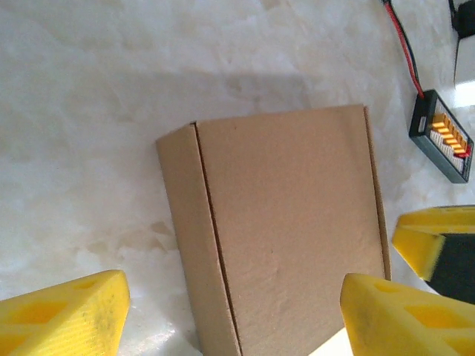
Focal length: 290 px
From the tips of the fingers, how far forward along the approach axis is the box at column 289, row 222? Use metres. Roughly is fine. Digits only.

0.08

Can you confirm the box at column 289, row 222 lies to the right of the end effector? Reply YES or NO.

YES.

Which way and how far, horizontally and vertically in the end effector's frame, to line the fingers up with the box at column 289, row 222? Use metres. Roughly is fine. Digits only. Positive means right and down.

(0.03, 0.03)

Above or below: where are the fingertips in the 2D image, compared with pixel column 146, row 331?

Above.

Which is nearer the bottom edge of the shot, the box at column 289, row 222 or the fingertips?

The fingertips.

